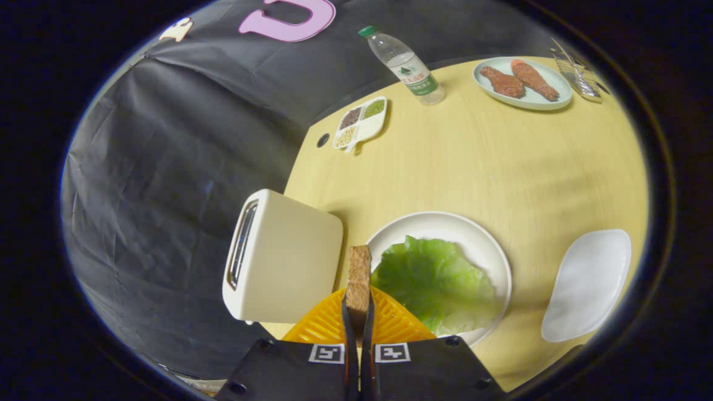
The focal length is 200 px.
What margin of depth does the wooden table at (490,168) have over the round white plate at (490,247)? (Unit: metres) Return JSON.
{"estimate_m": 0.05}

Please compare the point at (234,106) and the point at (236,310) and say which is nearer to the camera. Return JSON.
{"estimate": "point at (236,310)"}

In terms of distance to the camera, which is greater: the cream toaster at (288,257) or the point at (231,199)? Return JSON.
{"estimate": "point at (231,199)"}

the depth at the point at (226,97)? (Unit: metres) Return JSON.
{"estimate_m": 0.58}

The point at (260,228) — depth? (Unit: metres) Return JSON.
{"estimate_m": 0.23}

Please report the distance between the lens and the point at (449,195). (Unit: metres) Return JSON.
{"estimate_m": 0.26}

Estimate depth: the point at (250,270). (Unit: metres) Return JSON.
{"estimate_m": 0.21}

